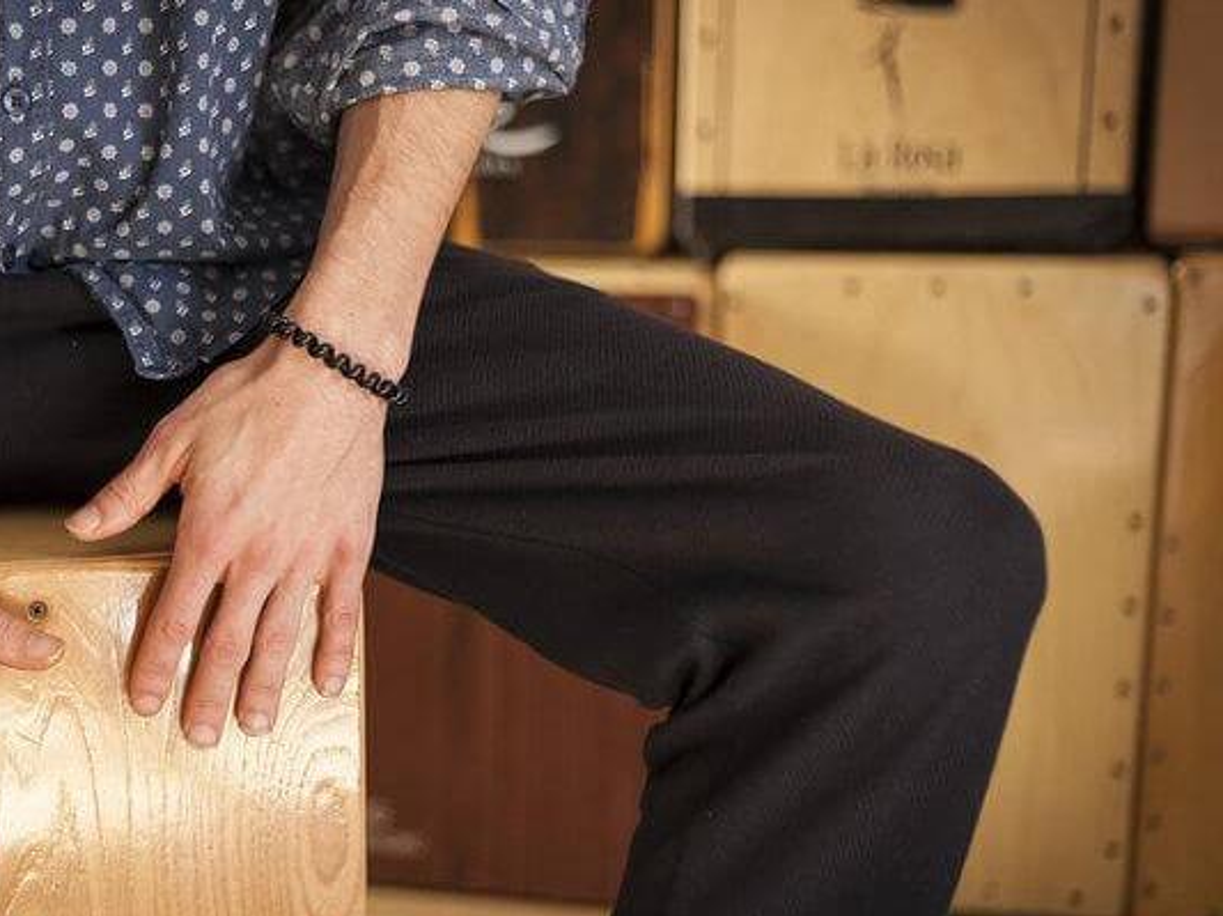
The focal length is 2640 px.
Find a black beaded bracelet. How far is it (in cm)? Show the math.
Pixel: (333, 359)
Endpoints: (267, 317), (404, 400)
Size in the image = sqrt((404 - 267)**2 + (400 - 317)**2) = 160 px
True size ~ 6.9 cm
Depth = focal length * true size / size in the image = 2640 * 6.9 / 160 = 113.8 cm
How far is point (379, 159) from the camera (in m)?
1.171
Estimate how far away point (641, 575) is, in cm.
113.2
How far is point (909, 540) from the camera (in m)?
1.093
